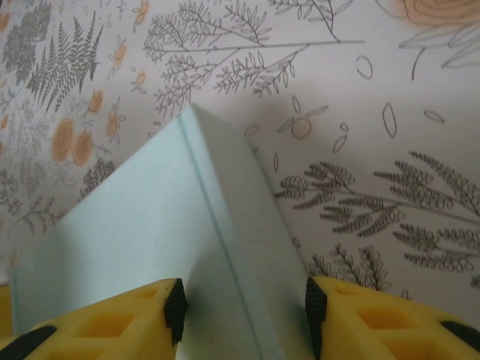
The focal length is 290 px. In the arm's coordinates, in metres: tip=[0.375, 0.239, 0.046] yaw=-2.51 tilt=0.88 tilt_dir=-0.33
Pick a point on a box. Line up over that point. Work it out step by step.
Box: at (150, 240)
Spot straight below the gripper: (245, 291)
Offset right in the image ≈ -0.037 m
Offset up in the image ≈ 0.017 m
Image right, in the arm's axes = (cos(yaw), sin(yaw)) = (cos(-2.51), sin(-2.51)) = (-0.807, -0.590)
Image up, in the arm's axes = (-sin(yaw), cos(yaw)) = (0.590, -0.807)
Move = offset right × image right + offset up × image up = -0.037 × (-0.807, -0.590) + 0.017 × (0.590, -0.807) = (0.040, 0.008) m
Target = tip + move = (0.375, 0.239) + (0.040, 0.008) = (0.415, 0.247) m
Distance to move = √(0.040² + 0.008²) = 0.041 m
Lined up already (within 0.02 m)? 0.041 ≥ 0.02, so no
